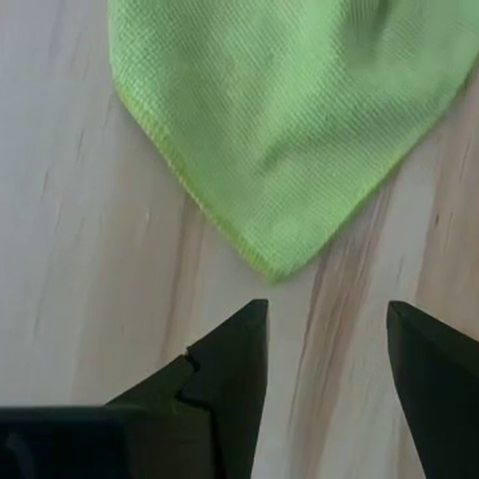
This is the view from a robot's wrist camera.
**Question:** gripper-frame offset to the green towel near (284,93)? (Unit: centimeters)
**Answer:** Left by 1.3 cm, then up by 5.3 cm, then forward by 8.4 cm.

